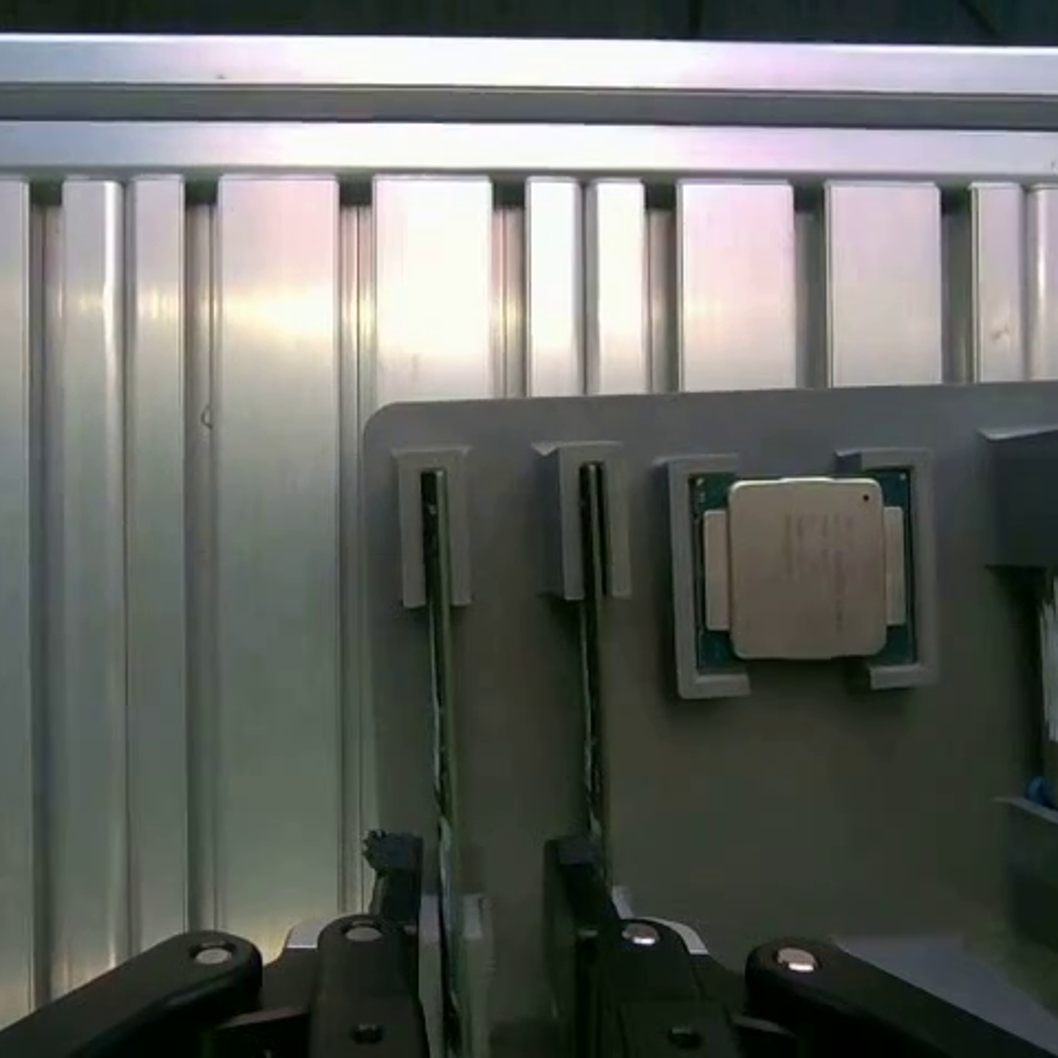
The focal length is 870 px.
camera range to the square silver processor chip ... 206 mm
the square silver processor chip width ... 38 mm
